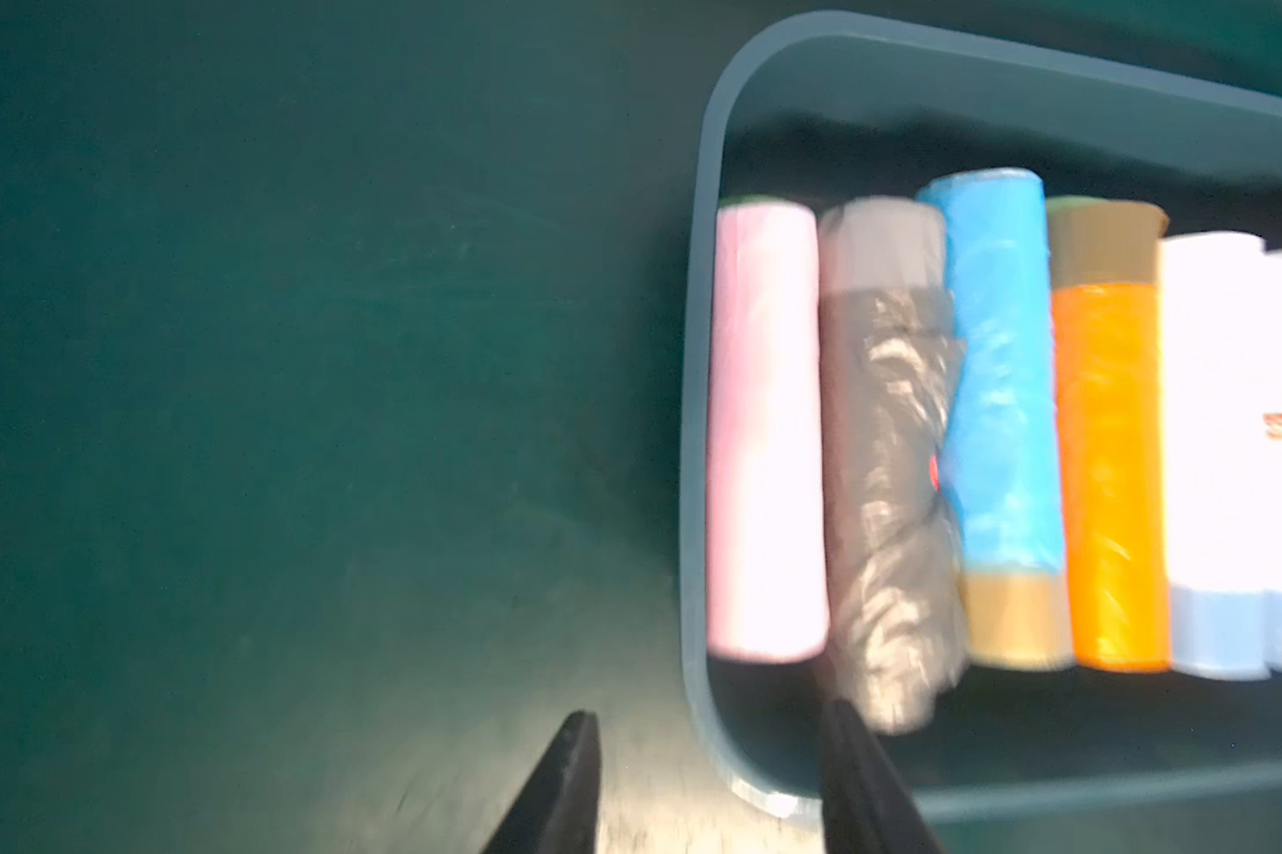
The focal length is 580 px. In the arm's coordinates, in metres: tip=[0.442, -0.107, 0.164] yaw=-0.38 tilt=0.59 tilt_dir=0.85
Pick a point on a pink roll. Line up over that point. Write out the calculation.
Pink roll: at (768, 587)
Going straight down, the gripper lands at: (621, 550)
Error right in the picture ≈ 0.036 m
Error up in the picture ≈ 0.001 m
Picture right, in the arm's axes = (cos(yaw), sin(yaw)) = (cos(-0.38), sin(-0.38)) = (0.929, -0.371)
Picture up, in the arm's axes = (-sin(yaw), cos(yaw)) = (0.371, 0.929)
Move = error right · picture right + error up · picture up = 0.036 · (0.929, -0.371) + 0.001 · (0.371, 0.929) = (0.034, -0.012) m
New position = tip + move = (0.442, -0.107) + (0.034, -0.012) = (0.476, -0.119) m
Length of the move = √(0.034² + (-0.012)²) = 0.036 m
Lined up to begin with (within 0.02 m)? 0.036 ≥ 0.02, so no
